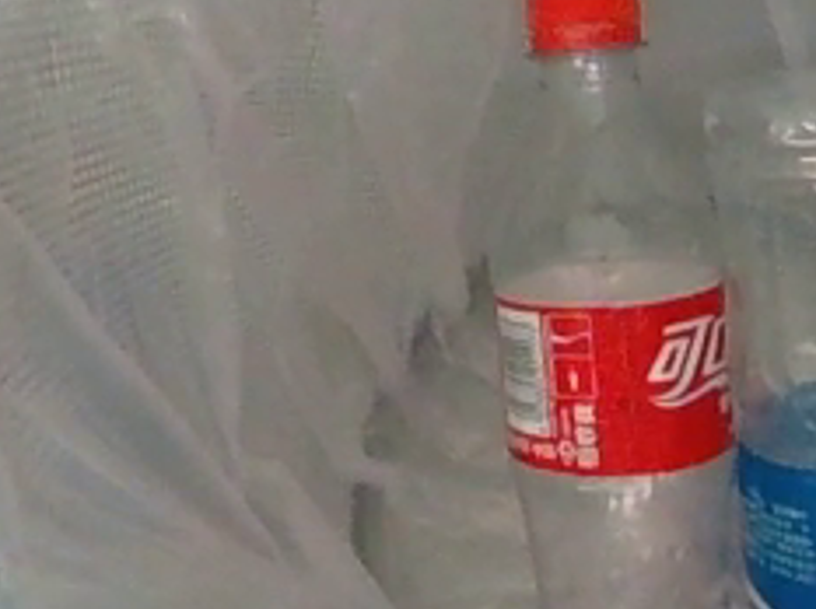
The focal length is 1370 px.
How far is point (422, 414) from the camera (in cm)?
49.1
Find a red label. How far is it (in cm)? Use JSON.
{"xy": [614, 390], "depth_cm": 35.7}
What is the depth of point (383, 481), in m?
0.47
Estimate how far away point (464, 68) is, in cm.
38.2
